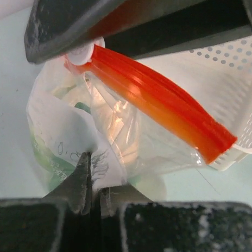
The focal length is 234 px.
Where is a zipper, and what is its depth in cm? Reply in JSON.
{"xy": [156, 95], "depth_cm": 9.3}
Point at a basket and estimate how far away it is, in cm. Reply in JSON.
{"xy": [249, 71], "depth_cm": 40.4}
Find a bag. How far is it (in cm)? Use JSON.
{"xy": [53, 125], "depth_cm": 15.3}
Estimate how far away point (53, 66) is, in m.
0.14
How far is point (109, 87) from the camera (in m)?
0.11
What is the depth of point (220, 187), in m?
0.33
